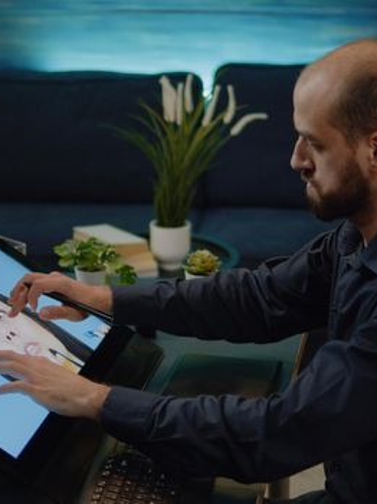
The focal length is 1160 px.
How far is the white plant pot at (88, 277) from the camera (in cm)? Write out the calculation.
Edges: (74, 275), (107, 278)
Physical span ≈ 6.6 cm
Span in pixels = √((107 - 74)² + (278 - 275)²) = 33 px
Depth = focal length · physical span / span in pixels = 1160 · 6.6 / 33 = 232.0 cm
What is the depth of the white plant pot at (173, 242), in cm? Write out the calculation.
Edges: (170, 227), (170, 271)
Physical span ≈ 11.1 cm
Span in pixels = 271 - 227 = 44 px
Depth = focal length · physical span / span in pixels = 1160 · 11.1 / 44 = 292.6 cm
